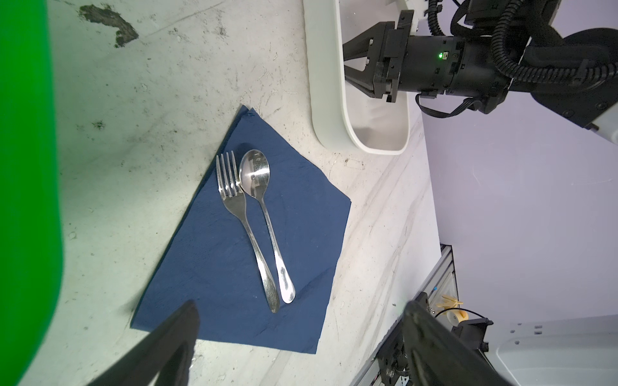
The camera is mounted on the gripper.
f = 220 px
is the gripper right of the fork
yes
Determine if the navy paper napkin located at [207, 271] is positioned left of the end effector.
yes
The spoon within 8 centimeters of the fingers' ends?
no
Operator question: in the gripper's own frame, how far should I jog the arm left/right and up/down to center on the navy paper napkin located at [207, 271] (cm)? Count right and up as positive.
-8, -6
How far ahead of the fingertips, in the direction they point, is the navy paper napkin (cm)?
8
